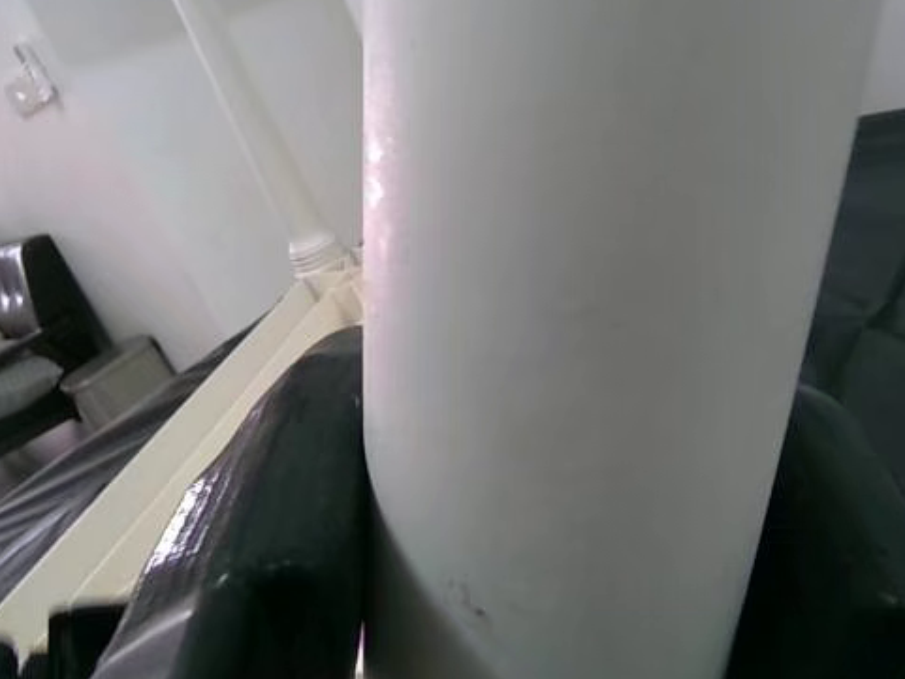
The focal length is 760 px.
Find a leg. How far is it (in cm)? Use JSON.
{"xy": [603, 284], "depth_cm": 5.3}
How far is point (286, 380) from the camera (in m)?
0.073
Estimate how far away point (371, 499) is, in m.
0.065
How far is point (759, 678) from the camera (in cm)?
6.3
